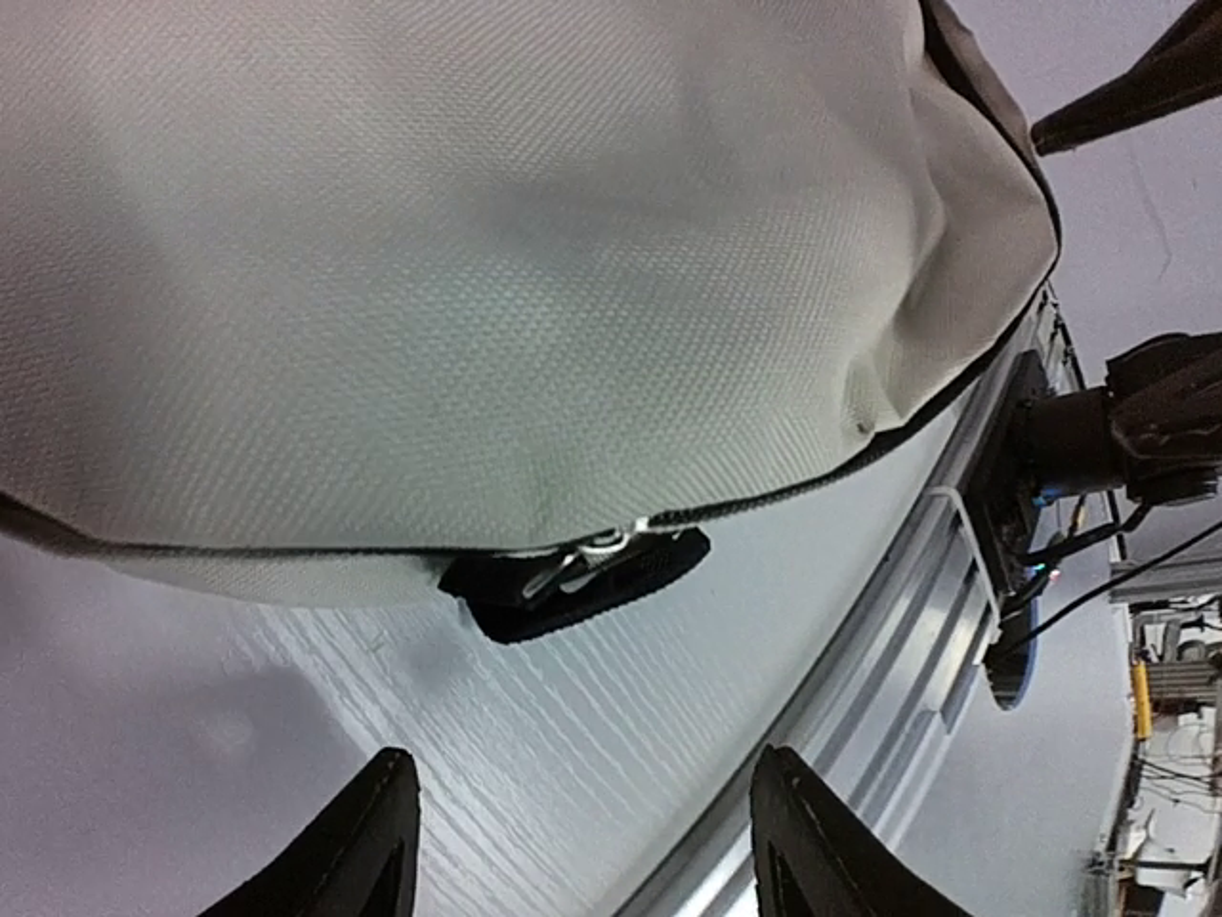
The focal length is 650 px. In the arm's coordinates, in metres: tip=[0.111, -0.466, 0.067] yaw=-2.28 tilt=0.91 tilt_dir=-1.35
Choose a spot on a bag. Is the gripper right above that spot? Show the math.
Bag: at (478, 249)
Going straight down, the gripper lands at: (437, 716)
Offset right in the image ≈ -0.036 m (as if seen from straight overhead; perspective puts the point's pixel right of the landing spot)
Offset up in the image ≈ 0.065 m
Image right, in the arm's axes = (cos(yaw), sin(yaw)) = (cos(-2.28), sin(-2.28)) = (-0.651, -0.759)
Image up, in the arm's axes = (-sin(yaw), cos(yaw)) = (0.759, -0.651)
Move = offset right * image right + offset up * image up = -0.036 * (-0.651, -0.759) + 0.065 * (0.759, -0.651) = (0.073, -0.015) m
Target = tip + move = (0.111, -0.466) + (0.073, -0.015) = (0.184, -0.481) m
Length of the move = sqrt(0.073^2 + (-0.015)^2) = 0.075 m
Lined up (within 0.02 m)? 0.075 >= 0.02, so no
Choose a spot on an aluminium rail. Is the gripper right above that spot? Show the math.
Aluminium rail: at (955, 575)
Going straight down, the gripper lands at: (437, 716)
Offset right in the image ≈ 0.249 m
Offset up in the image ≈ 0.033 m
Image right, in the arm's axes = (cos(yaw), sin(yaw)) = (cos(-2.28), sin(-2.28)) = (-0.651, -0.759)
Image up, in the arm's axes = (-sin(yaw), cos(yaw)) = (0.759, -0.651)
Move = offset right * image right + offset up * image up = 0.249 * (-0.651, -0.759) + 0.033 * (0.759, -0.651) = (-0.137, -0.210) m
Target = tip + move = (0.111, -0.466) + (-0.137, -0.210) = (-0.026, -0.676) m
Length of the move = sqrt((-0.137)^2 + (-0.210)^2) = 0.251 m
Lined up (within 0.02 m)? 0.251 >= 0.02, so no
